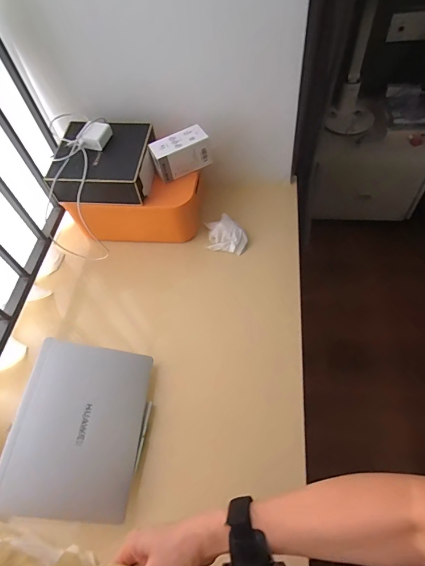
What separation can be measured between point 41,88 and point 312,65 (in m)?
0.706

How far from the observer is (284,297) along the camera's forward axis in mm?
1301

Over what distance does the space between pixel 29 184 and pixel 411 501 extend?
36.13 inches

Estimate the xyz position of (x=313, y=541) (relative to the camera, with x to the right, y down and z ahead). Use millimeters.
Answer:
(96, 245, 333)

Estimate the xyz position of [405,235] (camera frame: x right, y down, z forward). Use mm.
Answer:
(707, -173, 1292)

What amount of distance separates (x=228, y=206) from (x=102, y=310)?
57.7cm

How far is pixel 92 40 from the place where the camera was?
1.126 meters

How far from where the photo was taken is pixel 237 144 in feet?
4.038

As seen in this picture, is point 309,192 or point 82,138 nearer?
point 82,138

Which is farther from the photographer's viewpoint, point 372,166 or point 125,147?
point 372,166

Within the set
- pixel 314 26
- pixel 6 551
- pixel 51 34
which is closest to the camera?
pixel 6 551

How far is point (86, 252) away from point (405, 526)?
3.172 ft

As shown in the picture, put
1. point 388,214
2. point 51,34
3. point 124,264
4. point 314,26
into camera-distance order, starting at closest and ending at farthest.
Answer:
point 51,34, point 314,26, point 124,264, point 388,214

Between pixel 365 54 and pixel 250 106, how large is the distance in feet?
1.526

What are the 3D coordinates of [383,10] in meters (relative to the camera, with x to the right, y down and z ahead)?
(0.536, -0.856, 1.105)

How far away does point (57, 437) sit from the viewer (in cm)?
63.5

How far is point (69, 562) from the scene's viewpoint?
0.359 m

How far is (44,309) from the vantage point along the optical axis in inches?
36.91

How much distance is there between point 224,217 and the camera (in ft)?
3.125

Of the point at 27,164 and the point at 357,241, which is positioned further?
the point at 357,241

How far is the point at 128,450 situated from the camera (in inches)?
26.95

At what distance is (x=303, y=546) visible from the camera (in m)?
0.335

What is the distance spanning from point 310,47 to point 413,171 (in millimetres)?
629
